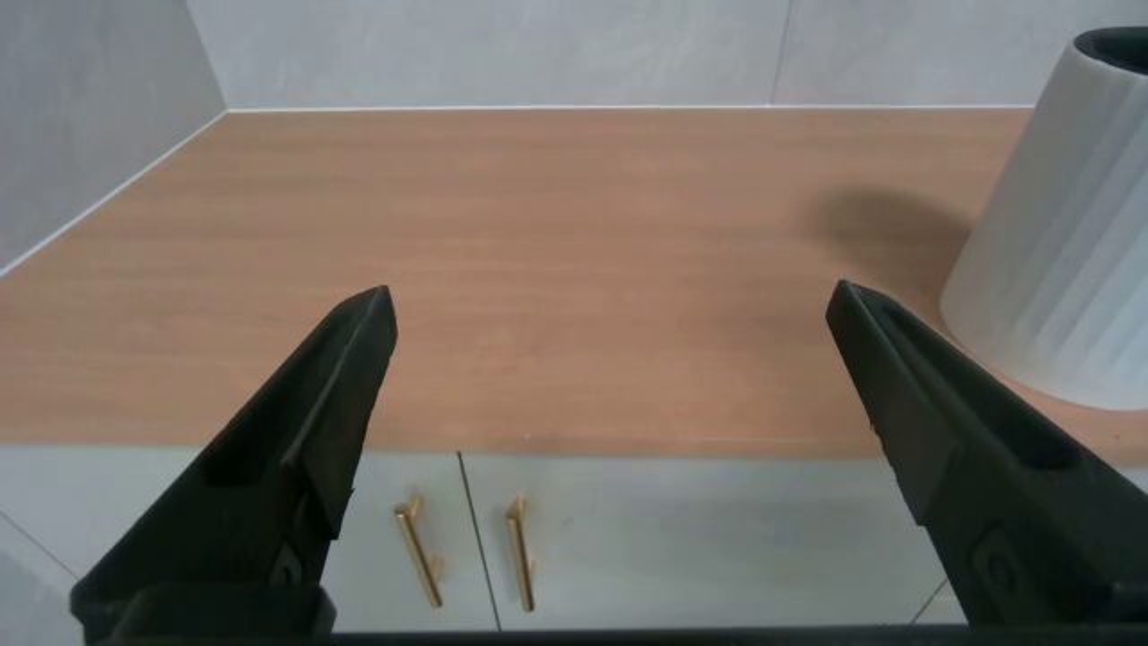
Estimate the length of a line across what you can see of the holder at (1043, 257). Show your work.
Actual size: about 19.9 cm
Endpoints: (1043, 87), (1043, 392)
Apparent size = 392 - 87 = 305 px
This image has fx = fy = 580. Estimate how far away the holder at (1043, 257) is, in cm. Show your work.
Distance = focal length * actual size / apparent size = 580 * 19.9 / 305 = 37.8 cm
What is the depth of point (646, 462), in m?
0.394
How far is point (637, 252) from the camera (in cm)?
53.7
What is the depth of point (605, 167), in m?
0.687
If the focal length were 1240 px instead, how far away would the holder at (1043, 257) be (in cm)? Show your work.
Distance = focal length * actual size / apparent size = 1240 * 19.9 / 305 = 80.9 cm
